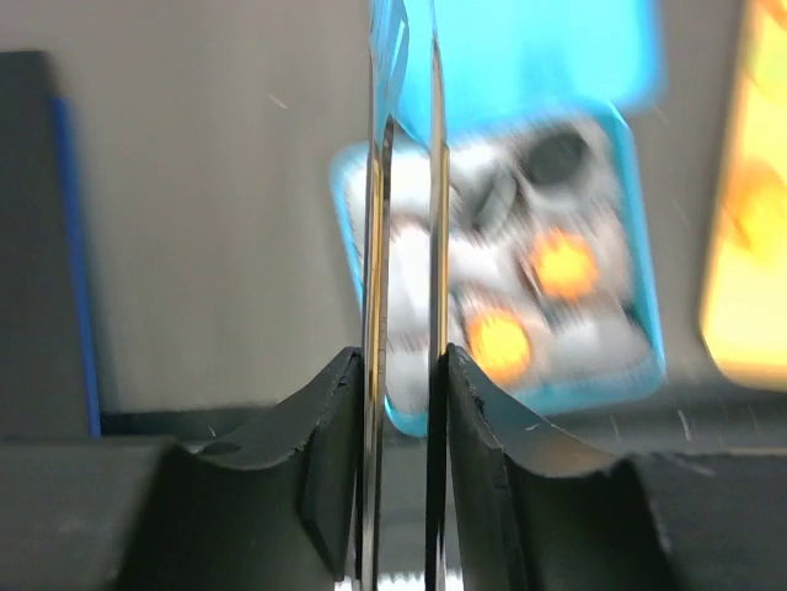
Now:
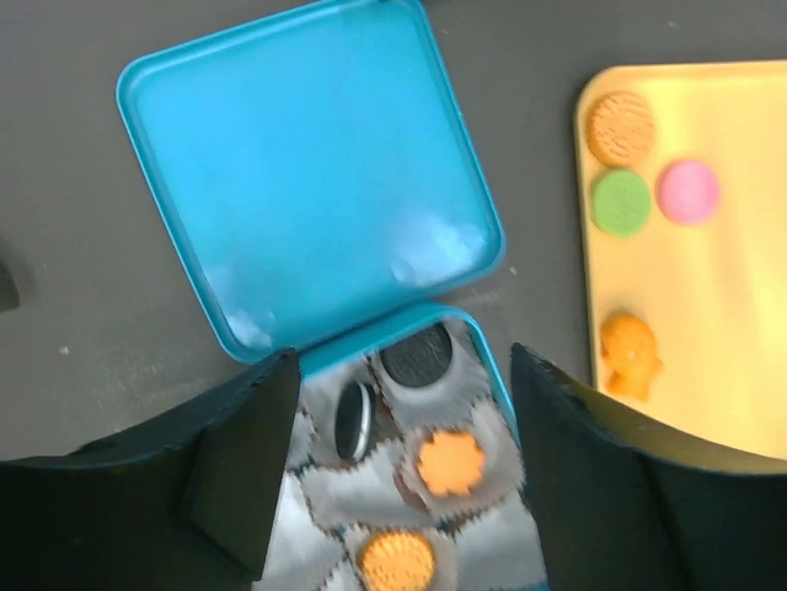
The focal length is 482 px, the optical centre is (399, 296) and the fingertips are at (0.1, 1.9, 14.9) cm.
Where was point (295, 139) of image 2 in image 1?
out of view
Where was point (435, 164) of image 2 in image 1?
out of view
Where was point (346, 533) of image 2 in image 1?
[462, 298]
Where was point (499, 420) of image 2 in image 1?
[618, 237]
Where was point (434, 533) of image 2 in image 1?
[537, 324]
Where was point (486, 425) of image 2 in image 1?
[605, 240]
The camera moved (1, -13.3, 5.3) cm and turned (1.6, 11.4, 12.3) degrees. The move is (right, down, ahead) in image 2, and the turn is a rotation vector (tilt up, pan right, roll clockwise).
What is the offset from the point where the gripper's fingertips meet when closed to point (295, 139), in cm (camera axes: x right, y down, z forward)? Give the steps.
Match in image 1: out of view, so can't triangulate
Depth by eye: about 29.1 cm
Right of the camera = (x - centre x) * depth / focal length = (295 - 399) * 29.1 / 482 = -6.3 cm
Down from the camera = (y - centre y) * depth / focal length = (139 - 296) * 29.1 / 482 = -9.5 cm
From the fingertips = (right, down, depth) - fingertips = (-6.3, -9.5, 29.1) - (0.1, 1.9, 14.9) = (-6.4, -11.4, 14.2) cm
Between the fingers? no
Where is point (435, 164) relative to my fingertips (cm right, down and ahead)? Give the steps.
Match in image 1: out of view, so can't triangulate
Depth by eye: about 30.5 cm
Right of the camera = (x - centre x) * depth / focal length = (435 - 399) * 30.5 / 482 = 2.3 cm
Down from the camera = (y - centre y) * depth / focal length = (164 - 296) * 30.5 / 482 = -8.4 cm
From the fingertips = (right, down, depth) - fingertips = (2.3, -8.4, 30.5) - (0.1, 1.9, 14.9) = (2.2, -10.3, 15.6) cm
Between the fingers? no
